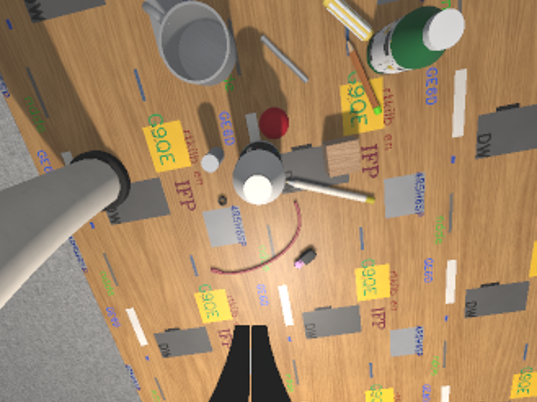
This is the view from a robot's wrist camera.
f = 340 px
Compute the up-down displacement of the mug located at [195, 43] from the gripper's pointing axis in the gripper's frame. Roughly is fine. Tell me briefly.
Around 0.17 m up, I think.
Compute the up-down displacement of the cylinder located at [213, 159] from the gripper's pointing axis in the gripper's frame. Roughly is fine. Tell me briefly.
Around 0.03 m up, I think.
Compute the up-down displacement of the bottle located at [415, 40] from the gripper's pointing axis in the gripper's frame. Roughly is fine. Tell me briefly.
Around 0.15 m up, I think.
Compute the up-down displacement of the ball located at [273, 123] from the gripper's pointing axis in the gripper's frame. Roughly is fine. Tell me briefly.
Around 0.07 m up, I think.
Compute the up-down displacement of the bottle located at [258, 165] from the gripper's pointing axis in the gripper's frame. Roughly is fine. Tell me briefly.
Around 0.03 m up, I think.
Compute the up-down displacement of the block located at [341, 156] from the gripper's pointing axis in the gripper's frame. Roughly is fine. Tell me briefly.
Around 0.03 m up, I think.
